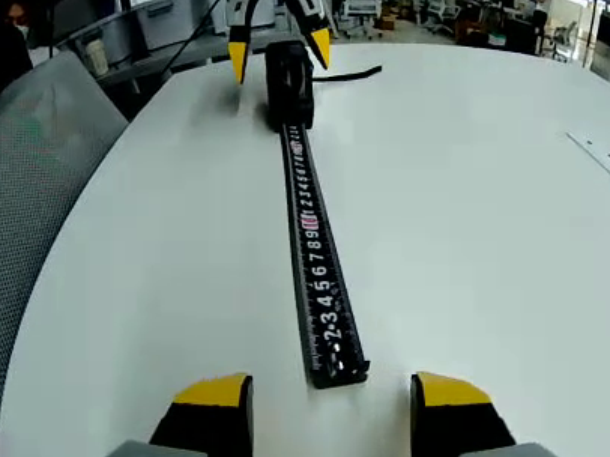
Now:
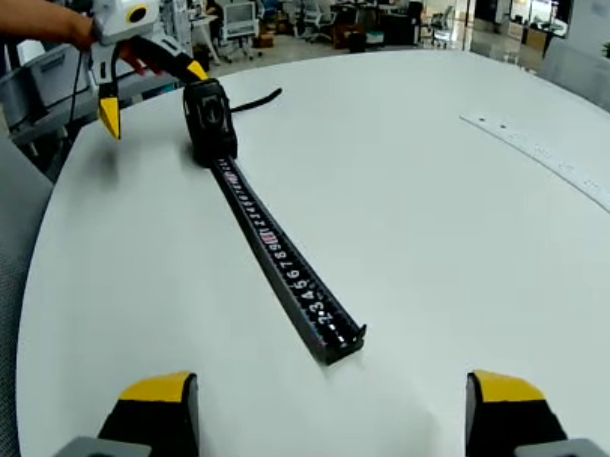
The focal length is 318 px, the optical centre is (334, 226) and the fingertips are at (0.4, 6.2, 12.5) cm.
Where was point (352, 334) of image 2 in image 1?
[355, 364]
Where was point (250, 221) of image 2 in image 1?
[295, 199]
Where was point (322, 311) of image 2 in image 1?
[332, 325]
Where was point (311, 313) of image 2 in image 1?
[320, 323]
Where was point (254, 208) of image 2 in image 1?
[308, 185]
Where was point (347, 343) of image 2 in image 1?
[344, 373]
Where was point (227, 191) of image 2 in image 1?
[287, 162]
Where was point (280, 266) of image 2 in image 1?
[307, 258]
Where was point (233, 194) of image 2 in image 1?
[291, 166]
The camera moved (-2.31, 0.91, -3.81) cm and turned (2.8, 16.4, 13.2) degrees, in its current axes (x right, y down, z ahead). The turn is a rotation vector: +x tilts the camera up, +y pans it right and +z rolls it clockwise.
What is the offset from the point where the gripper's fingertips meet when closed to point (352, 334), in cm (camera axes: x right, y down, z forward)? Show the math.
Match in image 1: (355, 364)
Lens distortion: small
With the camera's turn undone = (355, 364) rotated by (-2.8, -16.4, -13.2) degrees = (297, 386)
Disparity in x = 297 - 352 = -55 px
Pixels from centre = 297 - 334 = -37 px
Depth = (focal length * move right - pixels from centre * move ahead) / disparity = (318 * (-2.31) - (-37) * (-3.81)) / (-55) = (-734.58 - 140.97) / (-55) = -875.55 / (-55) = 15.9 cm
Right of the camera ≈ 1.0 cm
Down from the camera ≈ 5.6 cm
From the fingertips = (right, down, depth) - fingertips = (1.0, 5.6, 15.9) - (0.4, 6.2, 12.5) = (0.6, -0.6, 3.4) cm
Would the fingertips close on that exact spot? no
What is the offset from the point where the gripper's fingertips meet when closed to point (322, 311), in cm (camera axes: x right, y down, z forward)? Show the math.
Match in image 1: (332, 325)
Lens distortion: small
With the camera's turn undone = (332, 325) rotated by (-2.8, -16.4, -13.2) degrees = (265, 354)
Disparity in x = 265 - 322 = -57 px
Pixels from centre = 265 - 334 = -69 px
Depth = (focal length * move right - pixels from centre * move ahead) / disparity = (318 * (-2.31) - (-69) * (-3.81)) / (-57) = (-734.58 - 262.89) / (-57) = -997.47 / (-57) = 17.5 cm
Right of the camera = (x - centre x) * depth / focal length = (322 - 334) * 17.5 / 318 = -0.7 cm
Down from the camera = (y - centre y) * depth / focal length = (311 - 226) * 17.5 / 318 = 4.7 cm
From the fingertips = (right, down, depth) - fingertips = (-0.7, 4.7, 17.5) - (0.4, 6.2, 12.5) = (-1.1, -1.5, 5.0) cm
Would the fingertips close on that exact spot? no
